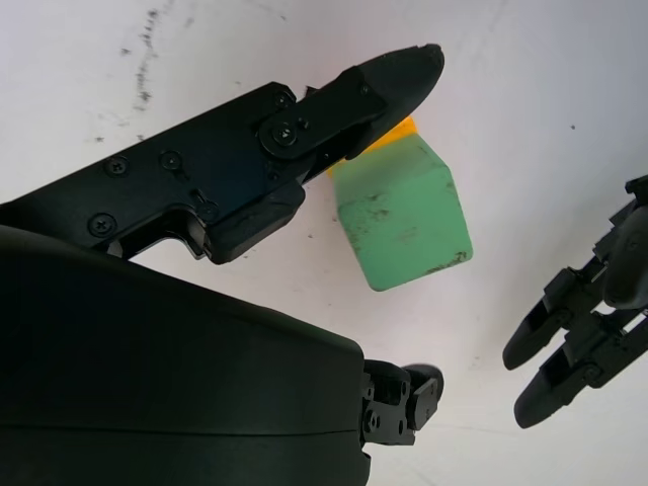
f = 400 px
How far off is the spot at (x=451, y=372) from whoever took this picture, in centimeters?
About 42.2 cm.
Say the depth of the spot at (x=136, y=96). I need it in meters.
About 0.272 m.
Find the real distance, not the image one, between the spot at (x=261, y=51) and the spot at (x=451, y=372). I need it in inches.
About 13.9 in.
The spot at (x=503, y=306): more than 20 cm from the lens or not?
Yes.
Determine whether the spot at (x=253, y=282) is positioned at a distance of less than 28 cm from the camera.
No.
